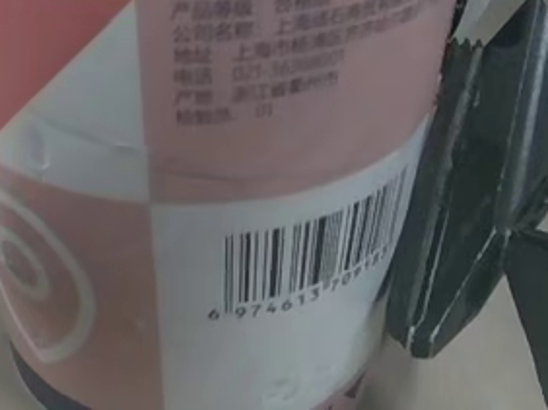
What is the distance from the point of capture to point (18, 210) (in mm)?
82

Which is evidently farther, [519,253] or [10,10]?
[519,253]

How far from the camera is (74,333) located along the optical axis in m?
0.094

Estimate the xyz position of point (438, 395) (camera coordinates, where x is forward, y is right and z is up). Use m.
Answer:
(0.127, 0.026, -0.031)

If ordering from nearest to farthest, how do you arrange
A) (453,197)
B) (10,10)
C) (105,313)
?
1. (10,10)
2. (105,313)
3. (453,197)

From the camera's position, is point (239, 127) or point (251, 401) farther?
point (251, 401)

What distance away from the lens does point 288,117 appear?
73 millimetres

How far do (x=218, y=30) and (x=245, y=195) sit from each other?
1.9cm

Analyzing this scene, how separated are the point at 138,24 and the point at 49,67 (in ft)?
0.034

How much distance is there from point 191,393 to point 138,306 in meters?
0.017

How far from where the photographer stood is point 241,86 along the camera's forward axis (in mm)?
69

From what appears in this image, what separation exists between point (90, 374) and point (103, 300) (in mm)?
16

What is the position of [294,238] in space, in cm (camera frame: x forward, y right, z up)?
(8.4, 0.2, -0.4)

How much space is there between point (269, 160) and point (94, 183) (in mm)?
18

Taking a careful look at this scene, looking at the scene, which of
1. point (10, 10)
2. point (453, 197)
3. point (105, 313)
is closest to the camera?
point (10, 10)

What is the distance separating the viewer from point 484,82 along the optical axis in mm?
120

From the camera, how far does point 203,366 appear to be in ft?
0.309

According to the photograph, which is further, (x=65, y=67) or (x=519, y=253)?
(x=519, y=253)

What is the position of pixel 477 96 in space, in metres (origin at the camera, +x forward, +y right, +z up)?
(0.120, 0.030, 0.016)

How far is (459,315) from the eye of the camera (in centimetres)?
11.1

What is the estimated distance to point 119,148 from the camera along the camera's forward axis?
7.2 centimetres

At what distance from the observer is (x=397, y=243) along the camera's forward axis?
11.3 cm
